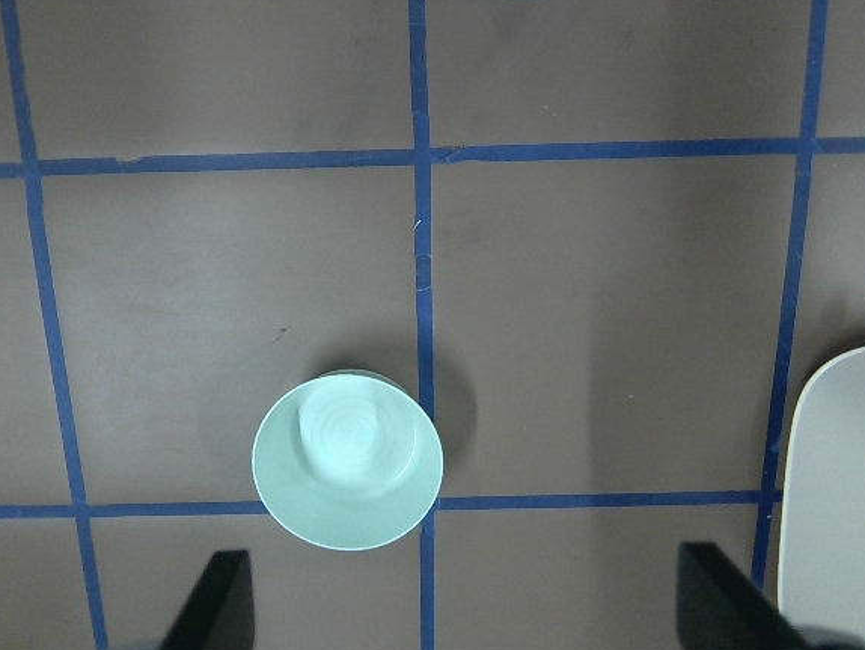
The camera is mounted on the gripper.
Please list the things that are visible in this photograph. Pale green cup or bowl, white tray-like object, grey surface, blue grid lines, dark gripper fingers
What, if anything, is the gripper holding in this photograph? The gripper does not appear to be holding anything.
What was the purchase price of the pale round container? Cannot be determined from the photograph
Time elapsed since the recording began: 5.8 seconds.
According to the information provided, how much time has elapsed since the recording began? The time elapsed since the recording began is 5.8 seconds.
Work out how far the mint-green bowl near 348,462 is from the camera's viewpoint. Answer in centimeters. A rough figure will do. 48 centimeters
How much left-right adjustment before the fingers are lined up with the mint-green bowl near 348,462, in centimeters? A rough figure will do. 5 centimeters to the left
